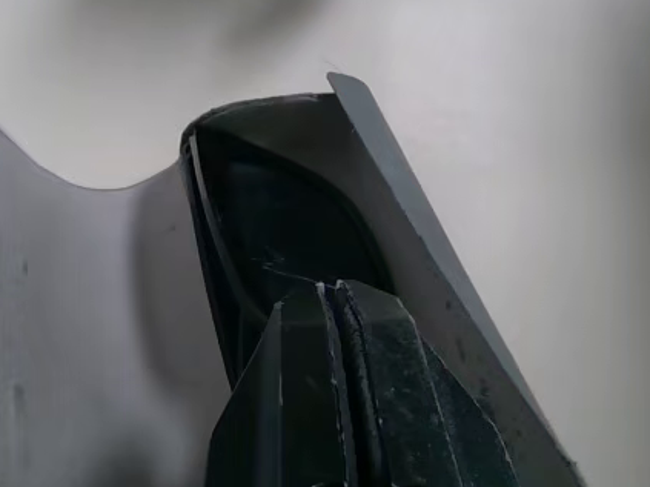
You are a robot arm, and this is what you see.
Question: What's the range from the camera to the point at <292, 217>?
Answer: 13.4 cm

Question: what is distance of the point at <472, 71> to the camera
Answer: 21.0 cm

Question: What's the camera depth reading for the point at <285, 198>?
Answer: 13.6 cm

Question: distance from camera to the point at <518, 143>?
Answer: 19.6 cm

